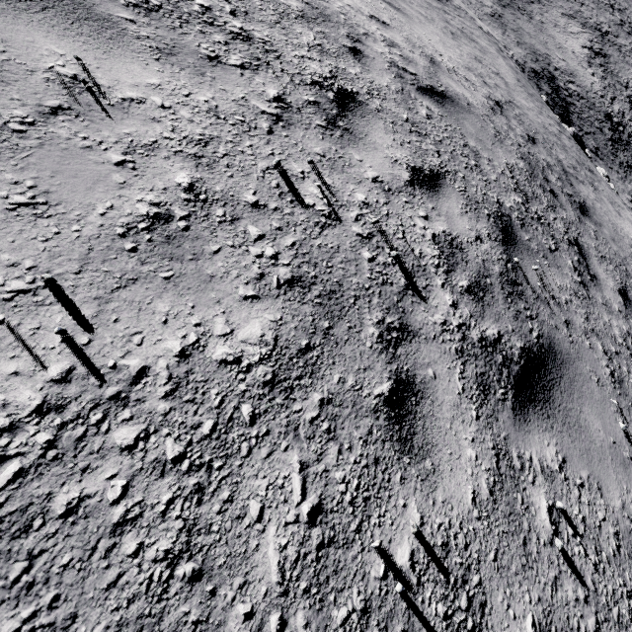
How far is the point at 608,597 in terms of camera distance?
5.56 feet

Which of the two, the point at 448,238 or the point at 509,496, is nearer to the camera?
the point at 509,496

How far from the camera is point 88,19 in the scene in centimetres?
183

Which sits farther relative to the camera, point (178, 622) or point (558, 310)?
point (558, 310)

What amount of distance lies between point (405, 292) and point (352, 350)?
0.67 m

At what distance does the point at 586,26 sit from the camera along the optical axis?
51.2 metres

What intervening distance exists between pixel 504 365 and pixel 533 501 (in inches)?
32.5

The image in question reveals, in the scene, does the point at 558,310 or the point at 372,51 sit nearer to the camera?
the point at 558,310

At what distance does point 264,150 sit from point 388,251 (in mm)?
1036

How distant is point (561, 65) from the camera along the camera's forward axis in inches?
1516

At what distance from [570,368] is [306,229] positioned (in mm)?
2563

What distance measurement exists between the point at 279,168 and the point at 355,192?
59 cm

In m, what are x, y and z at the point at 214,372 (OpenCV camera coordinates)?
(-0.39, 0.22, 1.22)

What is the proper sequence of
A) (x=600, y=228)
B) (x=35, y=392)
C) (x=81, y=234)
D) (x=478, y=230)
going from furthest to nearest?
(x=600, y=228)
(x=478, y=230)
(x=81, y=234)
(x=35, y=392)

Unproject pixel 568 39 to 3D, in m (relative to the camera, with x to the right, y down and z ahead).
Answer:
(36.23, -39.63, 45.38)

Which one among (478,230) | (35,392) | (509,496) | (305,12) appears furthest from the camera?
(305,12)

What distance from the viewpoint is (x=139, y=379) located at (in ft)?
3.58

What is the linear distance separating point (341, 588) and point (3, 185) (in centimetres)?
190

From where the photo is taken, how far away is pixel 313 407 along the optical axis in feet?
4.47

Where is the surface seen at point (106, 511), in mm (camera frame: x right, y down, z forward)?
(-599, 557, 902)

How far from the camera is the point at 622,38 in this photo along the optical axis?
56.4 metres

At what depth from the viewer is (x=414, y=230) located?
2.46 meters

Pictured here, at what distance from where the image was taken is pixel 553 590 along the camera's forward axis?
5.05 ft
